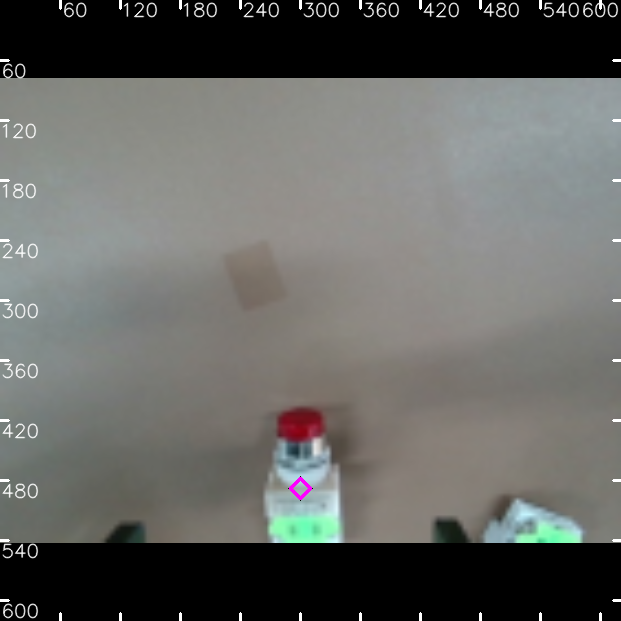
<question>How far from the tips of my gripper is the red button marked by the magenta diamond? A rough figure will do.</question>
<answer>Approximately 3 inches.</answer>
